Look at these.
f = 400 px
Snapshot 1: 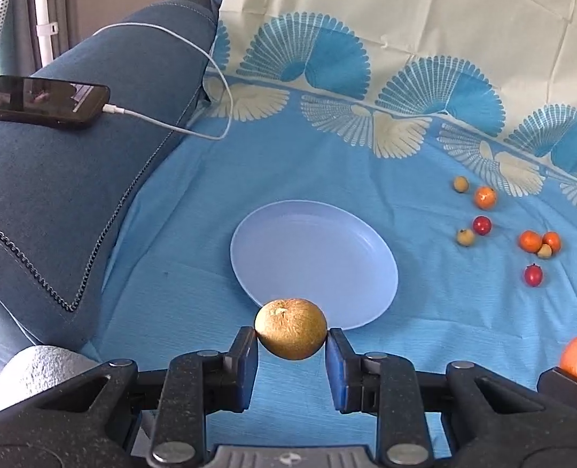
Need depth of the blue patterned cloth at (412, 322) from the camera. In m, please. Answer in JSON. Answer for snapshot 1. {"result_m": 0.432}
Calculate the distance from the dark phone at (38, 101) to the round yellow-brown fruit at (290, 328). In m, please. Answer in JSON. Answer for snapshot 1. {"result_m": 0.366}
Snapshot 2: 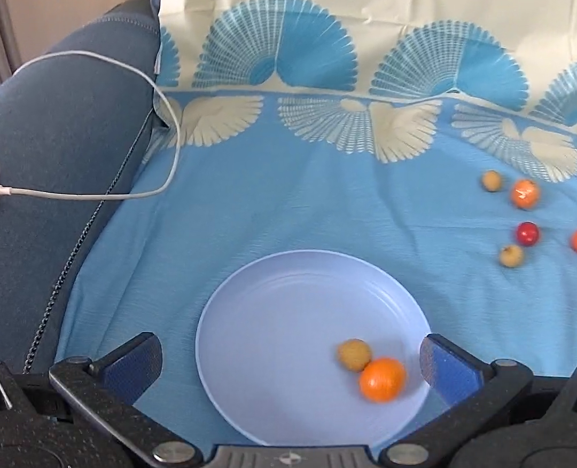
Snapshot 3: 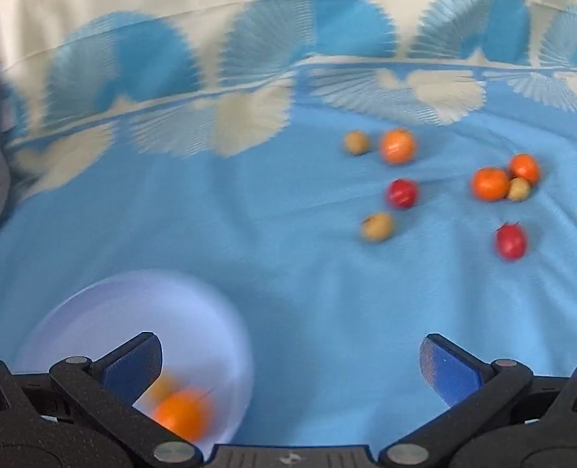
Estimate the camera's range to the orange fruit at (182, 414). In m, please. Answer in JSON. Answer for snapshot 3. {"result_m": 0.227}
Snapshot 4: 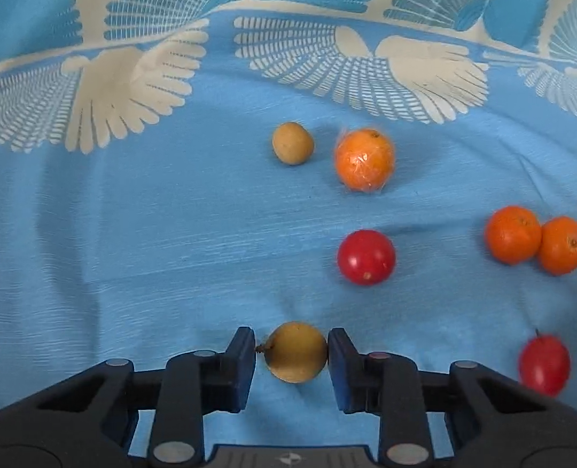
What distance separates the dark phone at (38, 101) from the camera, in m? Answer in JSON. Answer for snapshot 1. {"result_m": 0.334}
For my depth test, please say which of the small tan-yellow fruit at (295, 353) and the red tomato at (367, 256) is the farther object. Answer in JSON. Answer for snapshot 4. {"result": "red tomato"}
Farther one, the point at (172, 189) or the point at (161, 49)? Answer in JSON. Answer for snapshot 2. {"result": "point at (161, 49)"}
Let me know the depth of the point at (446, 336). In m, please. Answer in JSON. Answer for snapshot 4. {"result_m": 0.187}
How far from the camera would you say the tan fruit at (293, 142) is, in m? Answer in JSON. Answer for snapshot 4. {"result_m": 0.249}
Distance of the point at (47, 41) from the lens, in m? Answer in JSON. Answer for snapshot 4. {"result_m": 0.317}
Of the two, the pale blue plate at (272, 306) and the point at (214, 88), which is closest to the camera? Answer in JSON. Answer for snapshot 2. {"result": "pale blue plate at (272, 306)"}
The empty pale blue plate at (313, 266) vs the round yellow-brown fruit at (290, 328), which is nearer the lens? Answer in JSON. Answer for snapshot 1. {"result": "round yellow-brown fruit"}
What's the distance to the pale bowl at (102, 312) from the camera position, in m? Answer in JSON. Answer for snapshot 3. {"result_m": 0.311}
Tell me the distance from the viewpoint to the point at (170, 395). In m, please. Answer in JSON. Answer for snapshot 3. {"result_m": 0.235}
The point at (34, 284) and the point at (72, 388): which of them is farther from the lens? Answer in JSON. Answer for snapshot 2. {"result": "point at (34, 284)"}
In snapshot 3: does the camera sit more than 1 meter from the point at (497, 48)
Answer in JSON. {"result": false}
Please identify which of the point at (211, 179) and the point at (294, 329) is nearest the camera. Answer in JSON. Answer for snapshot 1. {"result": "point at (294, 329)"}
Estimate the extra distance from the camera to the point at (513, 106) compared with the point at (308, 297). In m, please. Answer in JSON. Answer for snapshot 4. {"result_m": 0.136}
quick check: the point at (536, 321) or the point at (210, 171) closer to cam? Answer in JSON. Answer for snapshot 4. {"result": "point at (536, 321)"}
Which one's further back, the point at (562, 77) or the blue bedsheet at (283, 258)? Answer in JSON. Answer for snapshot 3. {"result": "point at (562, 77)"}
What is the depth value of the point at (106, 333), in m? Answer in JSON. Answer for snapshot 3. {"result_m": 0.299}
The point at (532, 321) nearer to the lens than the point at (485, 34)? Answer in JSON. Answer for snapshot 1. {"result": true}
